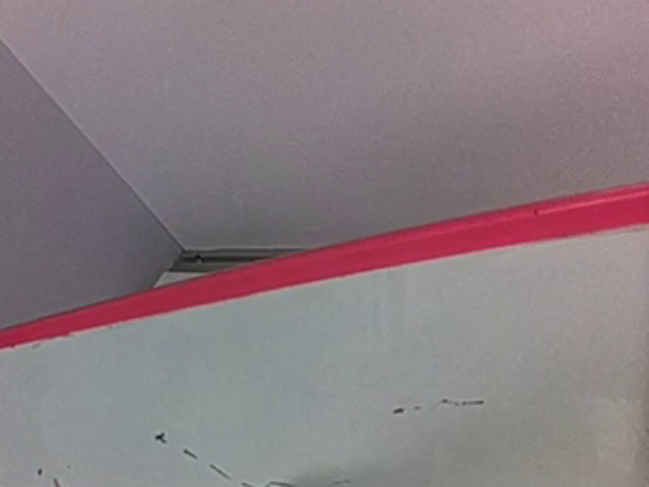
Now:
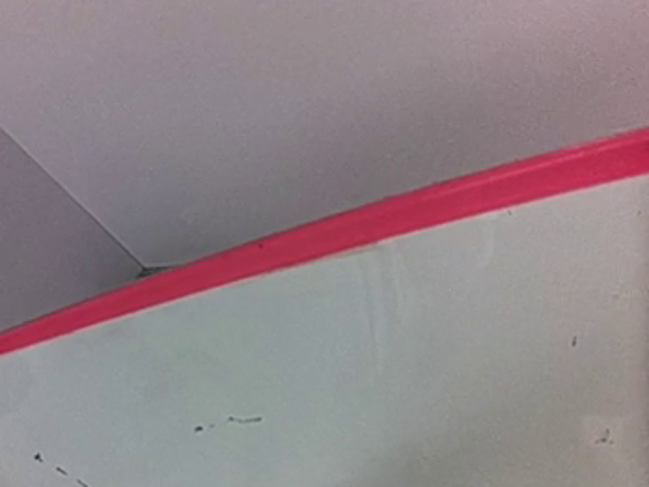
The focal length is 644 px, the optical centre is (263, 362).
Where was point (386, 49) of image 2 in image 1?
[472, 44]
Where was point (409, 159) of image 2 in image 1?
[480, 157]
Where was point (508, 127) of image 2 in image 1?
[585, 133]
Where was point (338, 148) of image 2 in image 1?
[408, 141]
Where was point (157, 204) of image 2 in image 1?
[207, 186]
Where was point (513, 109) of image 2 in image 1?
[593, 115]
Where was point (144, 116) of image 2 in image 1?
[206, 94]
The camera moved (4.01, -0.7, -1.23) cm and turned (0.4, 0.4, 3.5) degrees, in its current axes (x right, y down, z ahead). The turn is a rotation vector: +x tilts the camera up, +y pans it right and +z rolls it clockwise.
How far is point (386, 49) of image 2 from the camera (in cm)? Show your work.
Match in image 1: (472, 44)
Lens distortion: too large to triangulate
Depth ≈ 39.0 cm
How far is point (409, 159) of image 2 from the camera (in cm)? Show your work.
Match in image 1: (480, 157)
Lens distortion: too large to triangulate
Depth ≈ 47.1 cm
